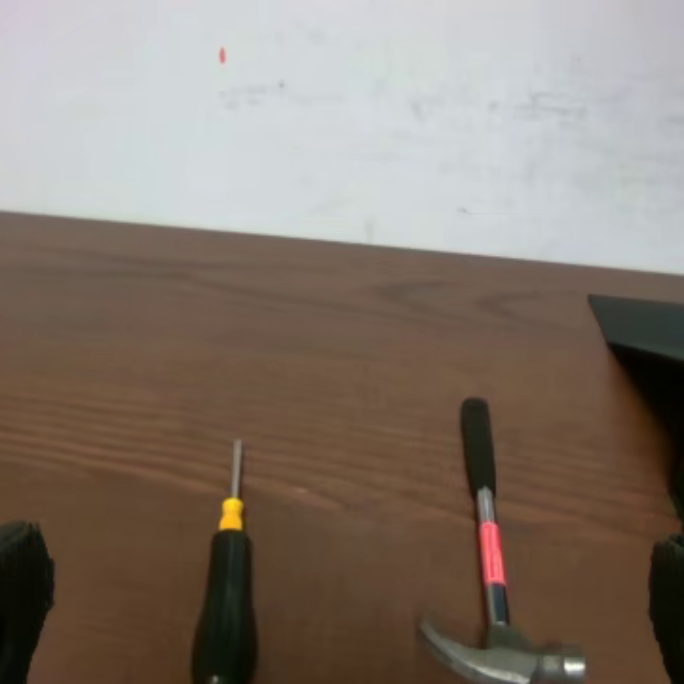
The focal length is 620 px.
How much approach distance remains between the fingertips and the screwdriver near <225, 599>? It's 0.114 meters.
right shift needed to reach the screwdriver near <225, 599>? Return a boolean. false
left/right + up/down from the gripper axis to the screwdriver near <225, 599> The gripper should go 0.053 meters to the left and 0.138 meters down.
